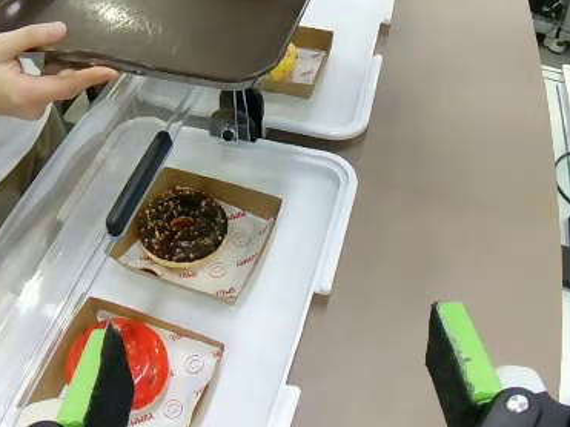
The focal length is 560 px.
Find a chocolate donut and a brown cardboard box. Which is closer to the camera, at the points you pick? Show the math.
Chocolate donut: pixel (183, 225), depth: about 56.4 cm
Brown cardboard box: pixel (91, 306), depth: about 50.9 cm
Comparison: 50.9 < 56.4
Closer: brown cardboard box
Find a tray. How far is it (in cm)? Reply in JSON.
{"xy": [200, 9], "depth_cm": 50.3}
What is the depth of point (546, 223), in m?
0.57
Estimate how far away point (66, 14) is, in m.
0.53
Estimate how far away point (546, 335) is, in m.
0.48
